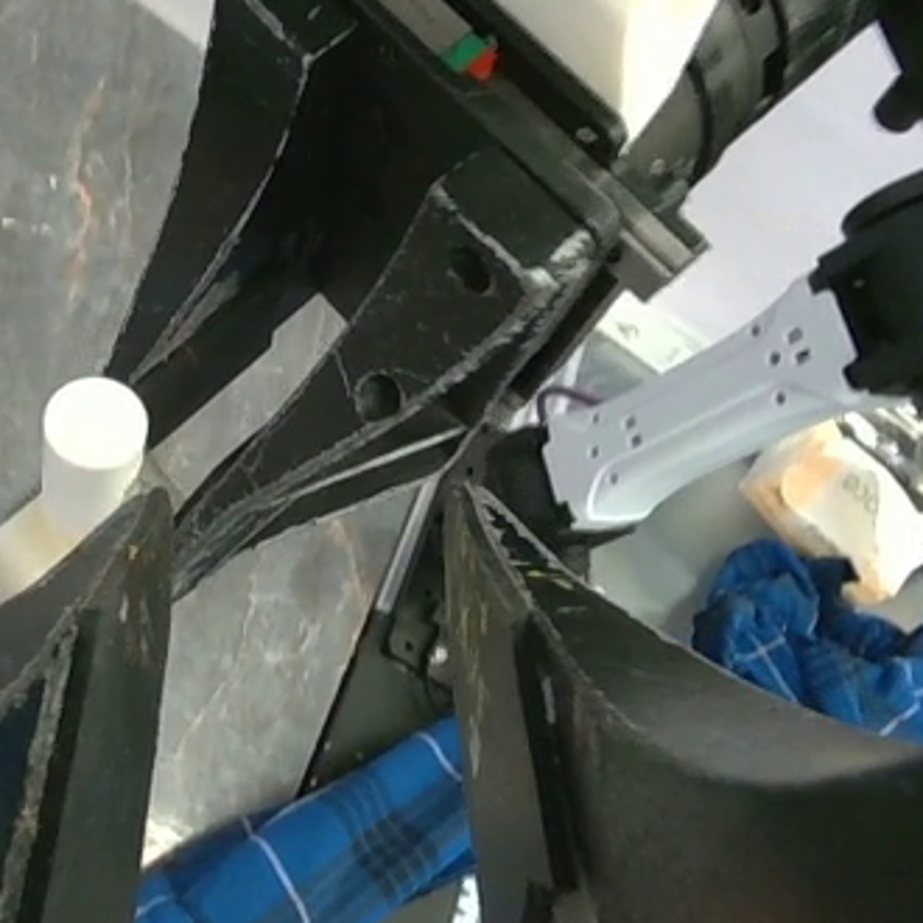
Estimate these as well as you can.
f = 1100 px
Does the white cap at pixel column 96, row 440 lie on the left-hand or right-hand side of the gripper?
left
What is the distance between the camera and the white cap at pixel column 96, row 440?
0.165 metres
